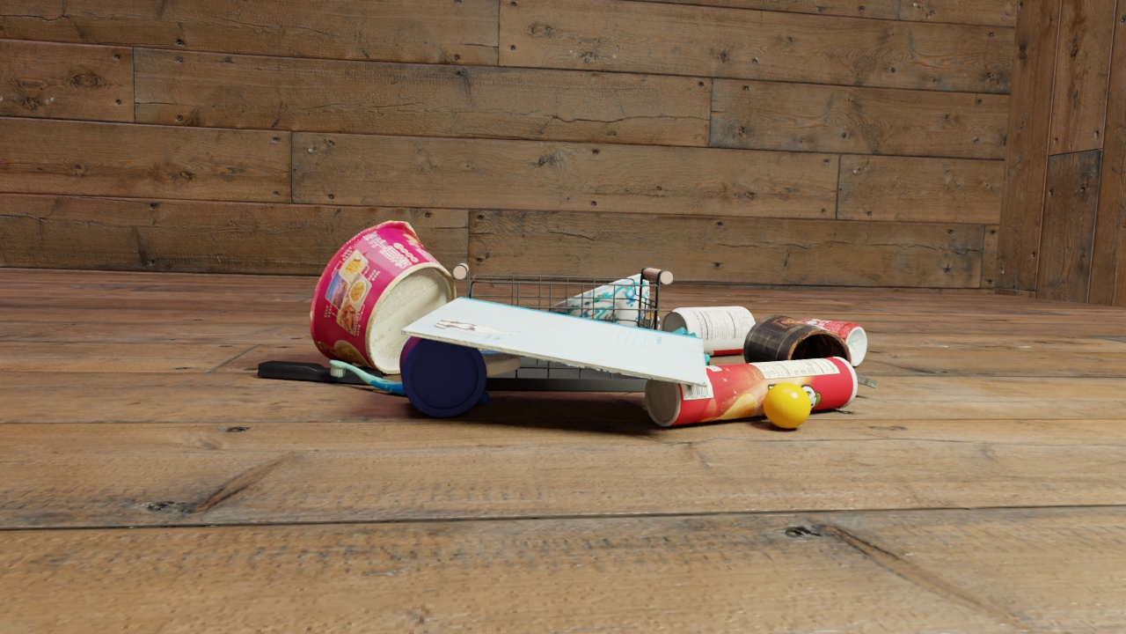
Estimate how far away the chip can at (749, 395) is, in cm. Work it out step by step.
Edges: (644, 401), (857, 379)
Physical size parallel to the image plane ≈ 19.9 cm
Apparent size = √((857 − 644)² + (401 − 379)²) = 214 px
Focal length ≈ 810 px
Depth = focal length × physical size ÷ apparent size = 810 × 19.9 ÷ 214 = 75.3 cm
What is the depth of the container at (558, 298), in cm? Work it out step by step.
Edges: (455, 273), (672, 280)
Physical size parallel to the image plane ≈ 25.0 cm
Apparent size = √((672 − 455)² + (280 − 273)²) = 217 px
Depth = focal length × physical size ÷ apparent size = 810 × 25.0 ÷ 217 = 93.3 cm
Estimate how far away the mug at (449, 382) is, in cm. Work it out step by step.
Edges: (400, 375), (488, 375)
Physical size parallel to the image plane ≈ 8.2 cm
Apparent size = 488 − 400 = 88 px
Depth = focal length × physical size ÷ apparent size = 810 × 8.2 ÷ 88 = 75.5 cm
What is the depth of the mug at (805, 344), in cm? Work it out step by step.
Edges: (745, 338), (866, 343)
Physical size parallel to the image plane ≈ 13.4 cm
Apparent size = √((866 − 745)² + (343 − 338)²) = 121 px
Depth = focal length × physical size ÷ apparent size = 810 × 13.4 ÷ 121 = 89.7 cm
